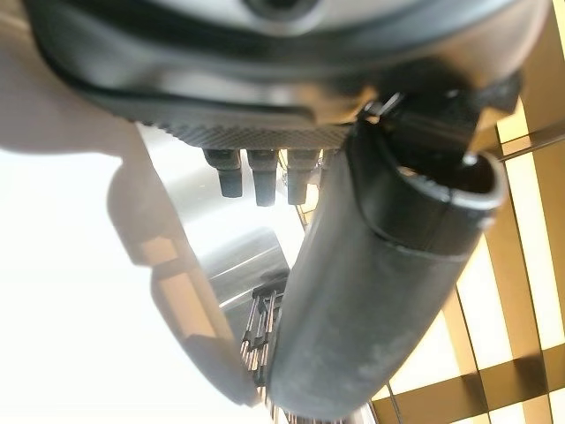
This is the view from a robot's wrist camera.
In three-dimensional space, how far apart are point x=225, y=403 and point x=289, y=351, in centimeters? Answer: 4.9 centimetres
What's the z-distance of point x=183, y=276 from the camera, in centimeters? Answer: 9.8 centimetres
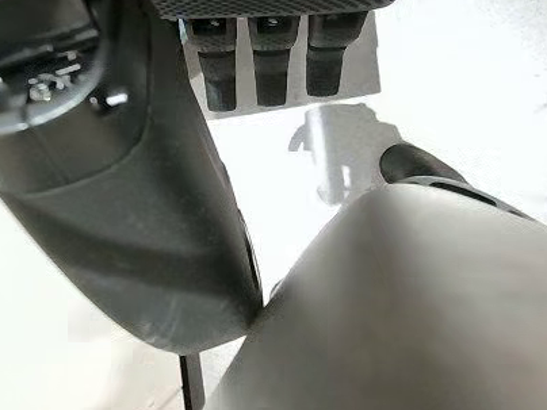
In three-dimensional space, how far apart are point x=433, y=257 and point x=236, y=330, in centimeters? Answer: 5.2 centimetres
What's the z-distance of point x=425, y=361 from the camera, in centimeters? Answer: 7.5 centimetres
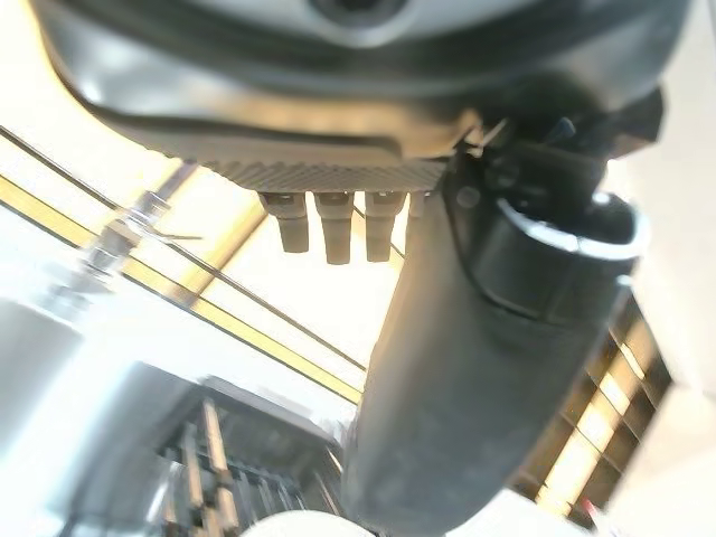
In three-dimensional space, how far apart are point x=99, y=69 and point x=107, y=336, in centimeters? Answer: 40.6 centimetres
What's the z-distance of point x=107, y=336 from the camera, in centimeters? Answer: 36.1 centimetres
